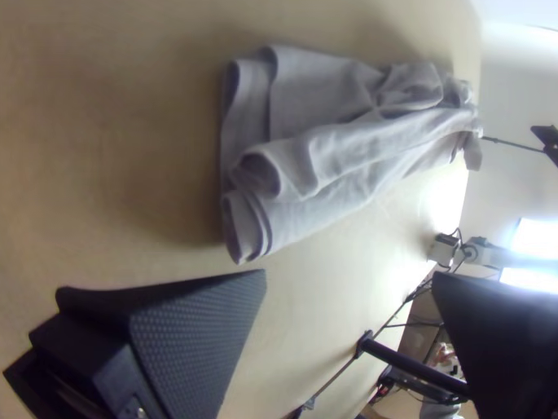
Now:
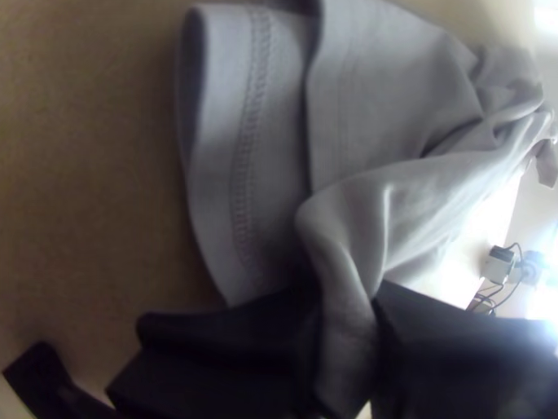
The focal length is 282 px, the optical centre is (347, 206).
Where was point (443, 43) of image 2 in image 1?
[349, 68]
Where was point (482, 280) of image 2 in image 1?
[432, 263]
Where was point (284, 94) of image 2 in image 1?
[257, 99]
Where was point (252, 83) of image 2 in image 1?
[245, 95]
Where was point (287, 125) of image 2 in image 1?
[258, 112]
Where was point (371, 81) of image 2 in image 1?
[297, 94]
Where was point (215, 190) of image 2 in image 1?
[229, 134]
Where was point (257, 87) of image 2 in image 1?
[247, 96]
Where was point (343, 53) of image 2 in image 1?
[282, 82]
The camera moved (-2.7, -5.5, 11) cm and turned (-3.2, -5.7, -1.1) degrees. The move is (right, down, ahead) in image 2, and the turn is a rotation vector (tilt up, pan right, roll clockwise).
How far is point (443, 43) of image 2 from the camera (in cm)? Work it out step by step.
Match in image 1: (349, 68)
Lens distortion: too large to triangulate
Estimated depth ≈ 12.7 cm
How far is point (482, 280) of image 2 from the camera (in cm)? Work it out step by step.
Match in image 1: (432, 263)
Lens distortion: too large to triangulate
Estimated depth ≈ 59.6 cm
